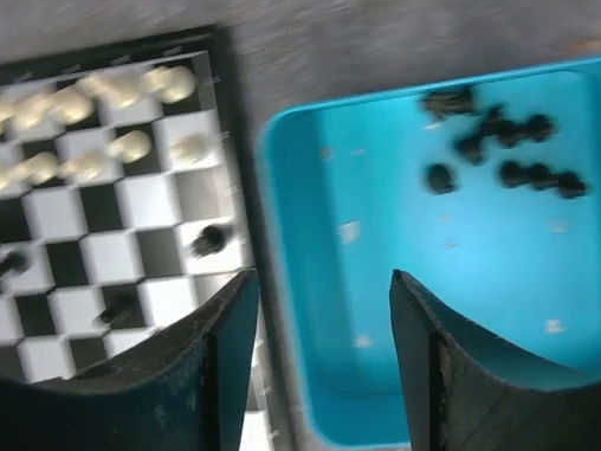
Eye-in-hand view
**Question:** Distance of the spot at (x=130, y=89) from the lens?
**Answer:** 26.6 centimeters.

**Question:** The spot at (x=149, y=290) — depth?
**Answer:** 29.6 centimeters.

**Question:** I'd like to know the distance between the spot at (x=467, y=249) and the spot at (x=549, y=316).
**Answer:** 6.5 centimeters.

